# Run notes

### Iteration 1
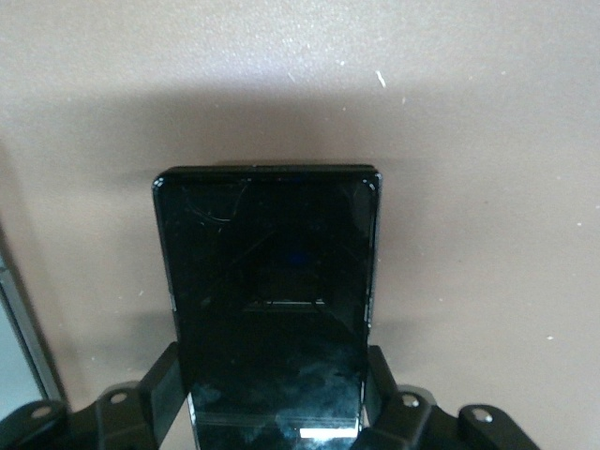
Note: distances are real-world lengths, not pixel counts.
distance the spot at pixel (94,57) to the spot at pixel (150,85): 1.9 centimeters
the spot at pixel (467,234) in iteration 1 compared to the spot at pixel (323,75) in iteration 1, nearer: The spot at pixel (323,75) in iteration 1

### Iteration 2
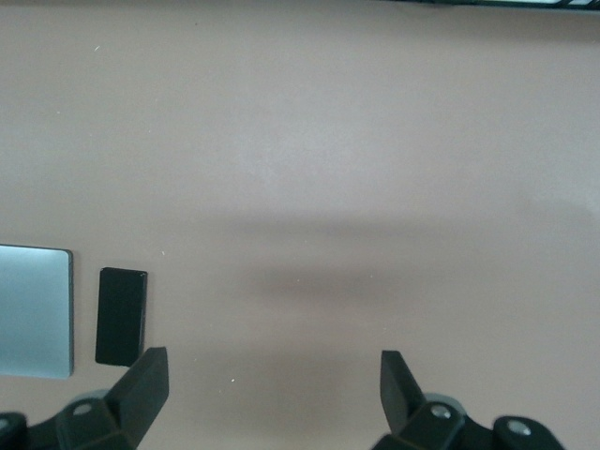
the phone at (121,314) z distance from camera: 56.7 centimeters

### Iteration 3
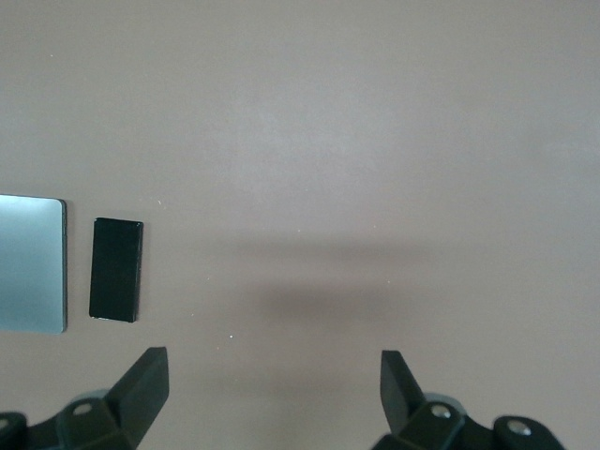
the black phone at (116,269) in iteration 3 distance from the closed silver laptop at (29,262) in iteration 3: 13.5 centimeters
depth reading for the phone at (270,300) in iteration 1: 12.7 centimeters
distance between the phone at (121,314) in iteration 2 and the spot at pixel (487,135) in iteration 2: 62.2 centimeters
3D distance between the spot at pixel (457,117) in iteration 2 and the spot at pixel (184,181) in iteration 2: 41.7 centimeters
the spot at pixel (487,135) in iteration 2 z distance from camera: 53.4 centimeters
